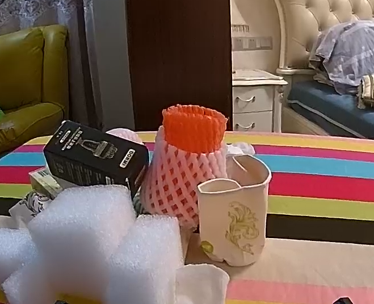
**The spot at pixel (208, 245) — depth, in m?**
Somewhere near 0.27 metres.

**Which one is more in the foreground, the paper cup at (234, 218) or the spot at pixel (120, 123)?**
The paper cup at (234, 218) is nearer the lens.

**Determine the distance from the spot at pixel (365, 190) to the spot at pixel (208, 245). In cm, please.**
It comes to 23 centimetres.

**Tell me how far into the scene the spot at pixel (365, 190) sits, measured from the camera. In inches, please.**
It's 15 inches away.

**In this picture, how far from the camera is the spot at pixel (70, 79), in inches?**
Estimated at 74 inches.

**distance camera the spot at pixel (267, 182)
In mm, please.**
Its depth is about 238 millimetres.

